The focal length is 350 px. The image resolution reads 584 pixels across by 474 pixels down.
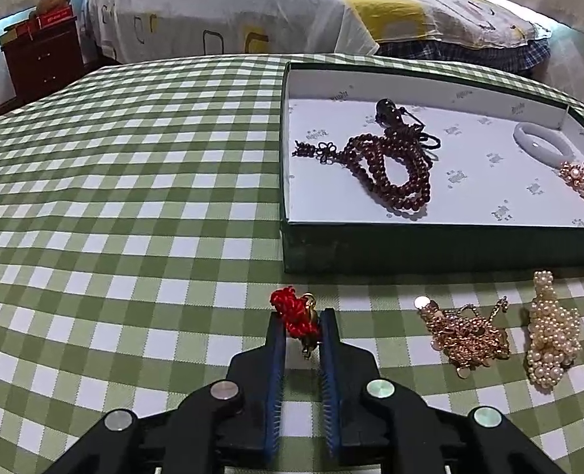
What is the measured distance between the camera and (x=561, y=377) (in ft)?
0.38

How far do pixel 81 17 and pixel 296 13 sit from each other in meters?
1.97

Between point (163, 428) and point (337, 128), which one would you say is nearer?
point (163, 428)

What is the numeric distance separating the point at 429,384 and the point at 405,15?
645 mm

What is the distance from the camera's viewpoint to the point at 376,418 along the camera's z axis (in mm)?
67

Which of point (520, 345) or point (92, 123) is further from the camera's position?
point (92, 123)

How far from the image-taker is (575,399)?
113 millimetres

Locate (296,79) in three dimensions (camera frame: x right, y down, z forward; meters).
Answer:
(0.003, -0.144, 0.294)

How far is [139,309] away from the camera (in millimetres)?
153

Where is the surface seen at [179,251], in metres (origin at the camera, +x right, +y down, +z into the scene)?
(-0.060, 0.008, 0.179)

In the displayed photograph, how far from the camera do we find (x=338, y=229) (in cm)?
14.3

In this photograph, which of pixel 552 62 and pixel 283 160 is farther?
pixel 552 62

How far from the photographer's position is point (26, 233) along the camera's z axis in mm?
185

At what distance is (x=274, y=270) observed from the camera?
6.76 inches

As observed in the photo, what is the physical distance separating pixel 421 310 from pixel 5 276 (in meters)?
0.24

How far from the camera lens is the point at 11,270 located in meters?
0.16

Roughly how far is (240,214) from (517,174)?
0.22 metres

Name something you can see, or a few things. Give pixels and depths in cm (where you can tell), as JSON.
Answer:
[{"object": "tray", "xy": [469, 249], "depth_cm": 15.4}, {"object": "dark red bead bracelet", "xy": [393, 168]}, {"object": "rose-gold chain", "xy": [466, 335]}, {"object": "green checked tablecloth", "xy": [100, 225], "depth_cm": 19.2}, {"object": "nightstand", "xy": [43, 52], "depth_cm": 134.4}, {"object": "bed", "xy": [288, 4], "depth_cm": 53.6}]
